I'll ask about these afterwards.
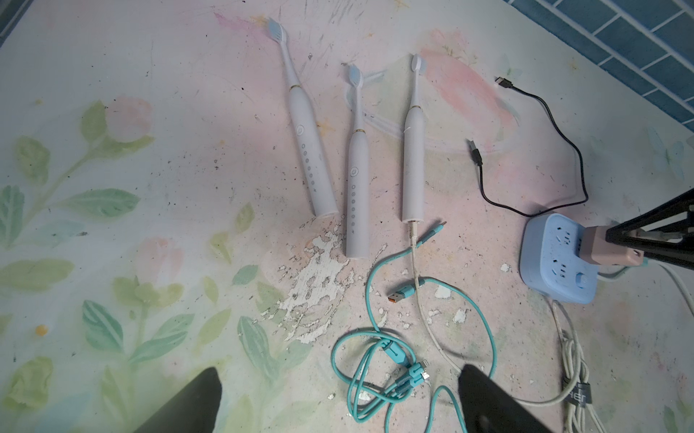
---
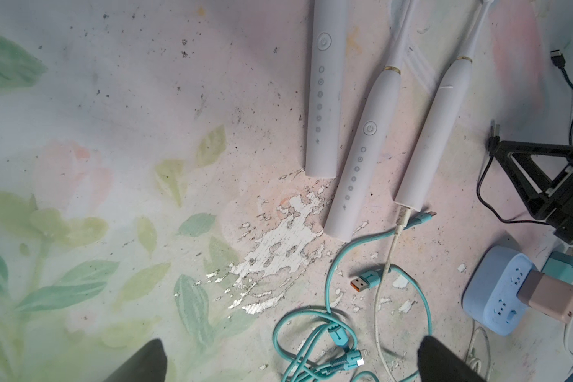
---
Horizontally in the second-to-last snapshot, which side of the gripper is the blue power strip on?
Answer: Right.
